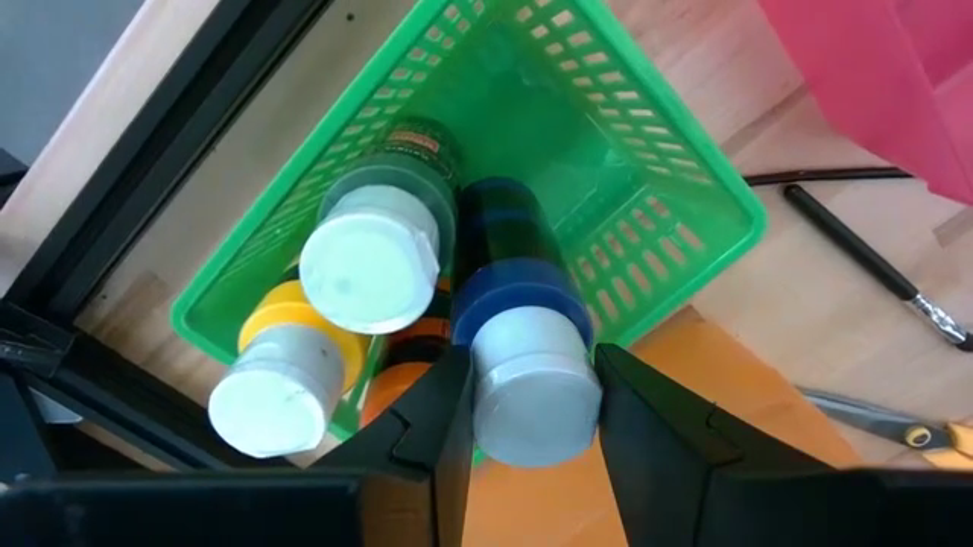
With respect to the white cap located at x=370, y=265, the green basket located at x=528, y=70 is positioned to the right in the frame.
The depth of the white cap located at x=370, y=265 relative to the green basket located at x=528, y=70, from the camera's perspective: closer.
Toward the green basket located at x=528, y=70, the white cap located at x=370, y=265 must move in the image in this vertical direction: up.
